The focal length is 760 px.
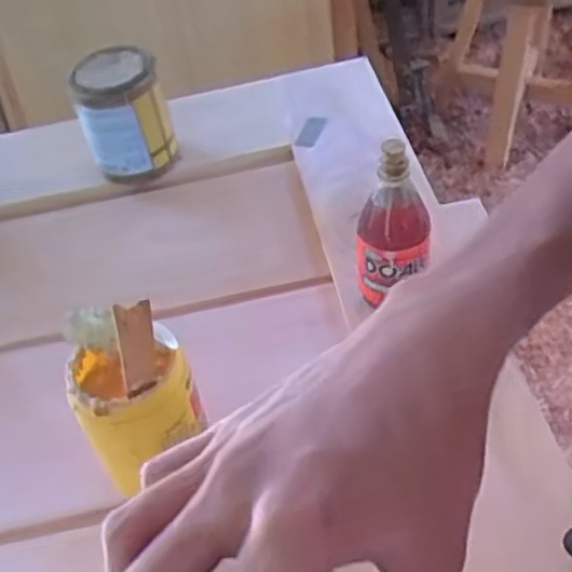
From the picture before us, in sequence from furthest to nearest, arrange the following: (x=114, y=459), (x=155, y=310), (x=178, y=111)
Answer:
(x=178, y=111)
(x=155, y=310)
(x=114, y=459)

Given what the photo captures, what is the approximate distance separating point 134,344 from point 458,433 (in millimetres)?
288

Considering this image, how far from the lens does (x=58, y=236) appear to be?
35.62 inches

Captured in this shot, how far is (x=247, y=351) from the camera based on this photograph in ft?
2.533

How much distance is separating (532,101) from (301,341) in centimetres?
177.1

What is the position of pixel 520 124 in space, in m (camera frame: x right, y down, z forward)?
(0.707, -0.486, 2.308)

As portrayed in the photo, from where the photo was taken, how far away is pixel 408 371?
25.7 cm

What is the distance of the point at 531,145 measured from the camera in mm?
2349

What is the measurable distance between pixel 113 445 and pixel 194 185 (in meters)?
0.462

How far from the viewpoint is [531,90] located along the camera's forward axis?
225.7 centimetres

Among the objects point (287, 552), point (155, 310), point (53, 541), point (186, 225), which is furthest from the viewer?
point (186, 225)

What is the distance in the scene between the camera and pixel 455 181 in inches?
89.78

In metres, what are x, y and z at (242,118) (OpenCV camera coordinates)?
(-0.058, -0.224, 1.014)

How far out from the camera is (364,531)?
0.765 feet

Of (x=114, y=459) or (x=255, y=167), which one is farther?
(x=255, y=167)

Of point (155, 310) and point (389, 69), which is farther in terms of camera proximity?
point (389, 69)

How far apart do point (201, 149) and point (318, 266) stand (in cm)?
26.4

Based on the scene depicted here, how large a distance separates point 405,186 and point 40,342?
0.417 m

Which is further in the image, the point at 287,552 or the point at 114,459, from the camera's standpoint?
the point at 114,459

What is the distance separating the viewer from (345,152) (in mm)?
925

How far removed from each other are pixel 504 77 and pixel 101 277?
68.34 inches

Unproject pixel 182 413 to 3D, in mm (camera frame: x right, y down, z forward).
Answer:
(-79, 98, 581)

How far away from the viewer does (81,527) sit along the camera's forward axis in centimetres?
64.9
